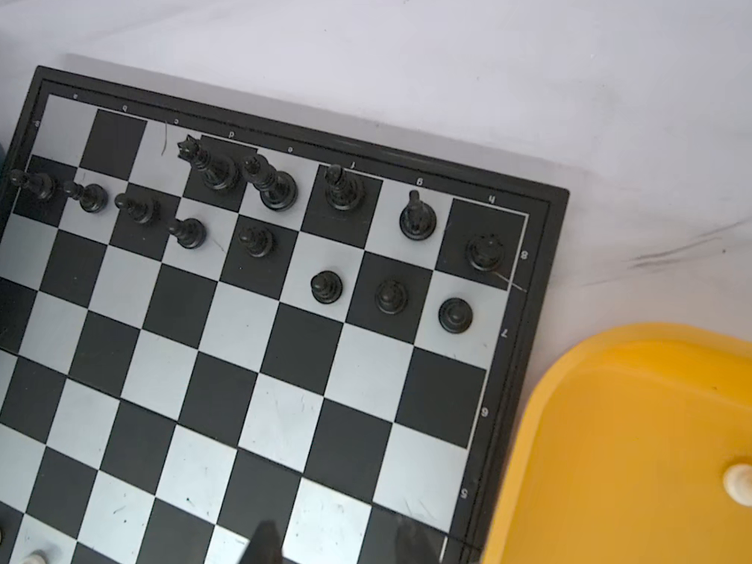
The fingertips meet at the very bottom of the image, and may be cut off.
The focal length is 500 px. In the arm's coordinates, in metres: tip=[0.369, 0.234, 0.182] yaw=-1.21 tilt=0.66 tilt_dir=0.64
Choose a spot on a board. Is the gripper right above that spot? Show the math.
Board: pixel (160, 403)
Spot straight below the gripper: (394, 431)
Gap right in the image ≈ -0.121 m
Gap up in the image ≈ 0.009 m
Image right, in the arm's axes = (cos(yaw), sin(yaw)) = (cos(-1.21), sin(-1.21)) = (0.353, -0.936)
Image up, in the arm's axes = (-sin(yaw), cos(yaw)) = (0.936, 0.353)
Move = gap right · image right + gap up · image up = -0.121 · (0.353, -0.936) + 0.009 · (0.936, 0.353) = (-0.034, 0.116) m
Goal = tip + move = (0.369, 0.234) + (-0.034, 0.116) = (0.335, 0.350) m
Length of the move = √((-0.034)² + 0.116²) = 0.121 m
Lined up (within 0.02 m)? 0.121 ≥ 0.02, so no
